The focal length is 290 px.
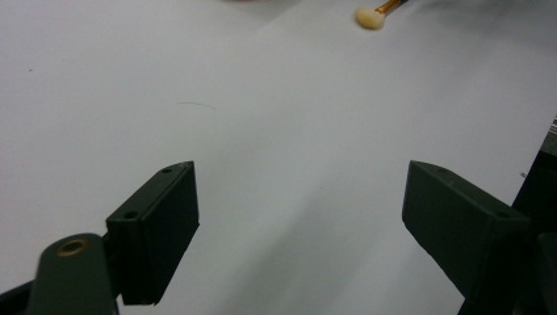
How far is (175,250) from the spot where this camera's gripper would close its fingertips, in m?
0.054

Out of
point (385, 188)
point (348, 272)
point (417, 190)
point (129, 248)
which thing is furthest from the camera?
point (385, 188)

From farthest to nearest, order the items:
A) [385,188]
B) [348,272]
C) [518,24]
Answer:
[518,24], [385,188], [348,272]

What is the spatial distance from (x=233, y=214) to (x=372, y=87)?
0.146 metres

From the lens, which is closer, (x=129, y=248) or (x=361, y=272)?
(x=129, y=248)

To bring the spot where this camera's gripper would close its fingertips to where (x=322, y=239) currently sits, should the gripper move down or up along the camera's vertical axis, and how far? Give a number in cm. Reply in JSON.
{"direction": "down", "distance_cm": 3.8}

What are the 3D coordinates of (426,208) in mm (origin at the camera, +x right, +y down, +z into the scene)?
(46, 16, 89)

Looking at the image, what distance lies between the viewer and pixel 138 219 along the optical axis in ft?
0.214

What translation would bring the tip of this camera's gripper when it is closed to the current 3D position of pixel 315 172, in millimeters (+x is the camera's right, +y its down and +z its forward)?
(14, 2, 68)

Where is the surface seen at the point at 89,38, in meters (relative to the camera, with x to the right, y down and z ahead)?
(-0.174, -0.110, 0.261)

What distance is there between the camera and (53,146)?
19.3 centimetres

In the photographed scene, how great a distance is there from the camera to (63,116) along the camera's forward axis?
0.684 feet

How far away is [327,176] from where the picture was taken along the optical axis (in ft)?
0.591

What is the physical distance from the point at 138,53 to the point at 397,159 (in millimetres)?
230

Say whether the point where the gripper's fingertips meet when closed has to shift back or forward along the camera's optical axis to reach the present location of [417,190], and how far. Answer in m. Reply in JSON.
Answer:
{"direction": "back", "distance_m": 0.020}

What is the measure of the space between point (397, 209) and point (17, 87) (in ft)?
0.974

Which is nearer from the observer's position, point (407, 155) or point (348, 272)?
point (348, 272)

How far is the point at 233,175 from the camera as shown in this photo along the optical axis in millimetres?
180

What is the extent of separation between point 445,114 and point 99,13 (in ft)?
1.091

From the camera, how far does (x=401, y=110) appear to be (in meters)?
0.211

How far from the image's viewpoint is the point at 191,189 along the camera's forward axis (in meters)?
0.095

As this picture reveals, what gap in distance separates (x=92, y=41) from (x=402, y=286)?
0.312m

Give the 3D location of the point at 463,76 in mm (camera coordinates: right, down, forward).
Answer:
(151, -66, 232)

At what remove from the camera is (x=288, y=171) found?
182 millimetres

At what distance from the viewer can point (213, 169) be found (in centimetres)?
18.3

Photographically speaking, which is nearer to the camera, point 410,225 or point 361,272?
point 410,225
